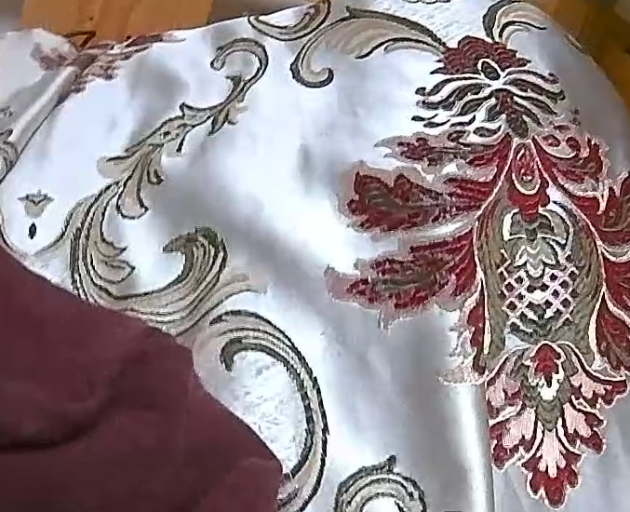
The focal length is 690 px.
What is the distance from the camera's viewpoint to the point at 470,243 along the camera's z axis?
0.226 meters

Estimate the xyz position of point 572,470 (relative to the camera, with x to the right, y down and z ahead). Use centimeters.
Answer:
(9.3, 7.1, 22.2)

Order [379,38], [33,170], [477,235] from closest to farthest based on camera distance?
[477,235] → [33,170] → [379,38]

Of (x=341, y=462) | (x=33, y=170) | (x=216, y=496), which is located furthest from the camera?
(x=33, y=170)

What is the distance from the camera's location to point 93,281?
23.9 centimetres

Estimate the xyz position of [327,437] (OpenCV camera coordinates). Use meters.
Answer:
(0.004, 0.053, 0.198)

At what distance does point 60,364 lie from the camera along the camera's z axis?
18.5 centimetres

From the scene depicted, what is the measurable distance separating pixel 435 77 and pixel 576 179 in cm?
7.3

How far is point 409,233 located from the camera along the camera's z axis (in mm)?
230

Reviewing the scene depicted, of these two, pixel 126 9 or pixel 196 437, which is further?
pixel 126 9

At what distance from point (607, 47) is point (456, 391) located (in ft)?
1.085

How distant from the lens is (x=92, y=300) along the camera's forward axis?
0.233 meters

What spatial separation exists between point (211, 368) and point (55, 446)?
59 millimetres

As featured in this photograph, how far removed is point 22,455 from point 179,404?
0.044 meters

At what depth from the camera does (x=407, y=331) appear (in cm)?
21.1

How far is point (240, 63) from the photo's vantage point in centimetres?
32.8

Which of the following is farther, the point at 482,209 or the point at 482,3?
the point at 482,3

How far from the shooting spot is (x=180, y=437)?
0.572ft

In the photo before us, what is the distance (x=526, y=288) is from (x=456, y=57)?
0.375 ft

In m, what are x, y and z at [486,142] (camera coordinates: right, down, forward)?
(0.066, -0.044, 0.256)

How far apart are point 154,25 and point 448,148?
0.239m

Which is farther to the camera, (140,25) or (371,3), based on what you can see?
(140,25)

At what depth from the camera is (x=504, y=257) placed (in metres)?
0.238
